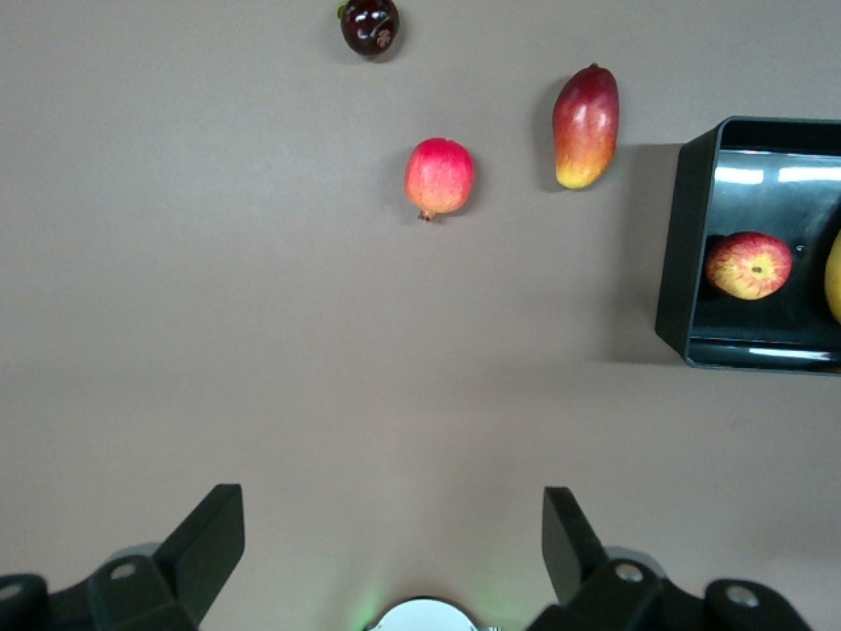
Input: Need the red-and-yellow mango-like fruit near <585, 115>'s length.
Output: About 11.6 centimetres.
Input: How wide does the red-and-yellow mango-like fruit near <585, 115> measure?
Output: Best guess: 6.4 centimetres.
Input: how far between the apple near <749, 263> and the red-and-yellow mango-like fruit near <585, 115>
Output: Straight line: 23.1 centimetres.
